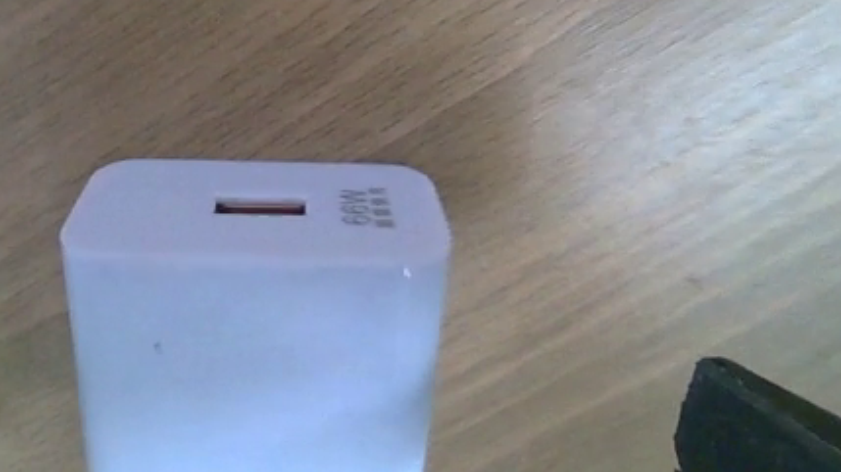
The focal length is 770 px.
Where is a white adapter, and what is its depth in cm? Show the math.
Position in the image: (255, 302)
Edges: (77, 365), (434, 365)
Apparent size = 434 - 77 = 357 px
Real size ≈ 4.7 cm
Distance = focal length * real size / apparent size = 770 * 4.7 / 357 = 10.1 cm
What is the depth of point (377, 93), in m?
0.12
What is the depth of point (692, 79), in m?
0.11
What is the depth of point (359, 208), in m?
0.10
